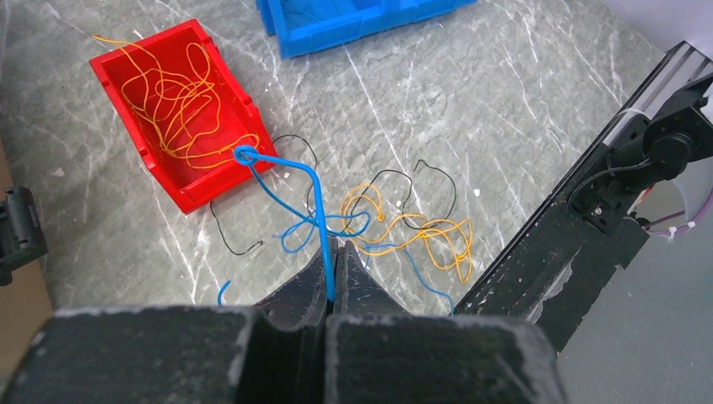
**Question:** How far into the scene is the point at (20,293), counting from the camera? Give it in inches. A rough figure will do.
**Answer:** Approx. 13 inches

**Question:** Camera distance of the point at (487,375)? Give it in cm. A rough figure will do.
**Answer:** Approx. 3 centimeters

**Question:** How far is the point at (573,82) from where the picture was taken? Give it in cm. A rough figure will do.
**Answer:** Approx. 54 centimeters

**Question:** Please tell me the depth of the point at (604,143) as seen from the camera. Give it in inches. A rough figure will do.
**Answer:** Approx. 20 inches

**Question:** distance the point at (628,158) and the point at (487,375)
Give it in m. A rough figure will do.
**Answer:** Approx. 0.55 meters

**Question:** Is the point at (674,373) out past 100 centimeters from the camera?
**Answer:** No

